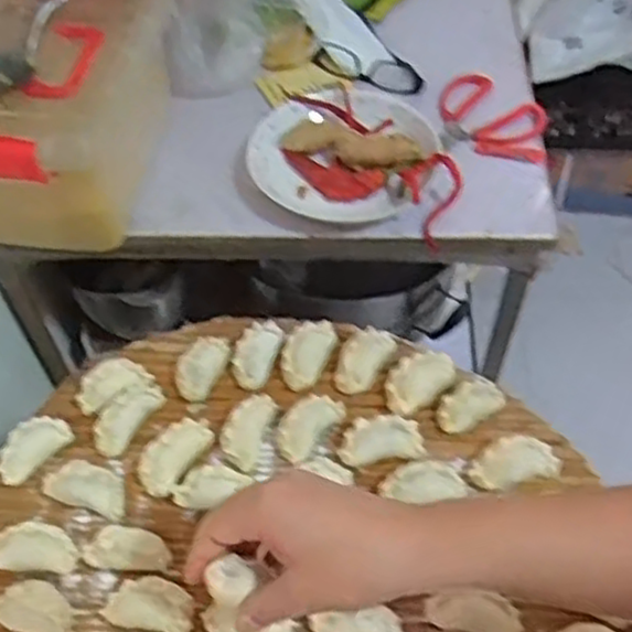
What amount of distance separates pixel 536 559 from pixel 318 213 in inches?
19.37

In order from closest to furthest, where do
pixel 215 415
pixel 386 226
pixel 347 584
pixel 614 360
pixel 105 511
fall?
pixel 347 584 < pixel 105 511 < pixel 215 415 < pixel 386 226 < pixel 614 360

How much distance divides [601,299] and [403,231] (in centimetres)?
124.7

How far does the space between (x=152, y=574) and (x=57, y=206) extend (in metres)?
0.39

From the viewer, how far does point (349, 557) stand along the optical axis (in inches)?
14.44

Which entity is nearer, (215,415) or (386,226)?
(215,415)

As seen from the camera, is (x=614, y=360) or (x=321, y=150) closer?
(x=321, y=150)

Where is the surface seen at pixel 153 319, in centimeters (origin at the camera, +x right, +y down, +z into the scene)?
(-21.3, 0.5, 103.0)

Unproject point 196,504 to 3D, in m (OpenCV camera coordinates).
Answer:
(-0.081, 0.129, 0.535)

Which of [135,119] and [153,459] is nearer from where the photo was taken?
[153,459]

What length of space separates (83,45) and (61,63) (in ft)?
0.09

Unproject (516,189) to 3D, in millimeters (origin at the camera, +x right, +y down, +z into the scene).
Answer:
(214, -135, 846)

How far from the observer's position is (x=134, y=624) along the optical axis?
1.598ft

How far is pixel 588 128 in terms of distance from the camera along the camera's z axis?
165.1cm

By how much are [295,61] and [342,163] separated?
20.1 centimetres

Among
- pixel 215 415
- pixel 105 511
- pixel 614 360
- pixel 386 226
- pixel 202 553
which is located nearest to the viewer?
pixel 202 553

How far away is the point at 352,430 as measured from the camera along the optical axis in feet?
1.83

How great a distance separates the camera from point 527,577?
35.6 cm

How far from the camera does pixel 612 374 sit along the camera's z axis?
2005 millimetres

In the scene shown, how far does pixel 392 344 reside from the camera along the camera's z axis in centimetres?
60.1

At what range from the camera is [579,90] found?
5.118 ft

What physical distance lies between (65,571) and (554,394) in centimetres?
172.3

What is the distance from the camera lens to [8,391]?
1.01 metres
